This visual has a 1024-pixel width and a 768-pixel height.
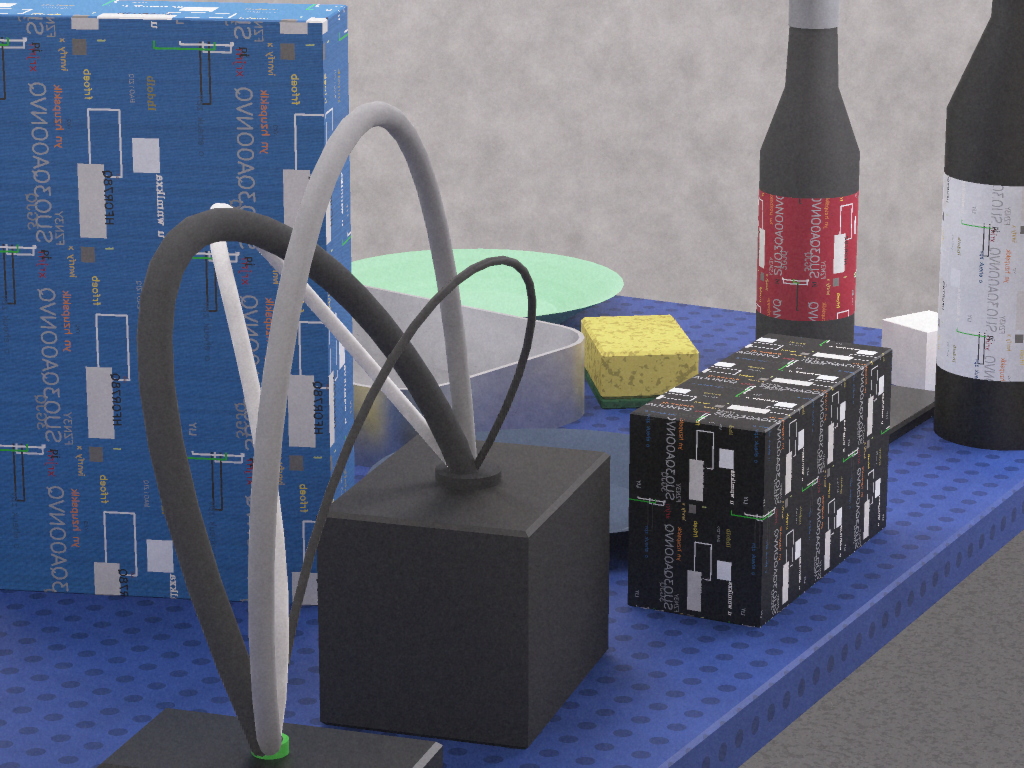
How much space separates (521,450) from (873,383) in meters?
0.234

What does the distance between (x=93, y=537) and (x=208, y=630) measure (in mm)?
372

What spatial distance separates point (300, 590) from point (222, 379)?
0.323m

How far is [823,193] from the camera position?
1675 millimetres

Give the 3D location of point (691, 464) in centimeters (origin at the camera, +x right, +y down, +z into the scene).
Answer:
(8.2, 3.7, 129.4)

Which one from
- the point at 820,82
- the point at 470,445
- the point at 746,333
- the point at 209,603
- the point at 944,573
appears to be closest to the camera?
the point at 209,603

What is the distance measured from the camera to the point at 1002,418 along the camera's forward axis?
156.8 centimetres

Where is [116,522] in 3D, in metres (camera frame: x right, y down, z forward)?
(-0.187, 0.065, 1.331)

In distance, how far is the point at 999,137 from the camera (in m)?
1.529

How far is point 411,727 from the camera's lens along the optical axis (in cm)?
117.2

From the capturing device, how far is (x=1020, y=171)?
153.1cm

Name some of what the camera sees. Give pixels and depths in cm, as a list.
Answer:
- box (757, 477): 128.0 cm

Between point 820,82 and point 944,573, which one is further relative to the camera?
point 820,82

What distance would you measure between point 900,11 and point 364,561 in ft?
11.575

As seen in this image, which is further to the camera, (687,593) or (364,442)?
(364,442)

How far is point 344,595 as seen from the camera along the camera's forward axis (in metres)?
1.166

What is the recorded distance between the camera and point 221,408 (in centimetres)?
130.8

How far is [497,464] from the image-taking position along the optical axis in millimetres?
1207
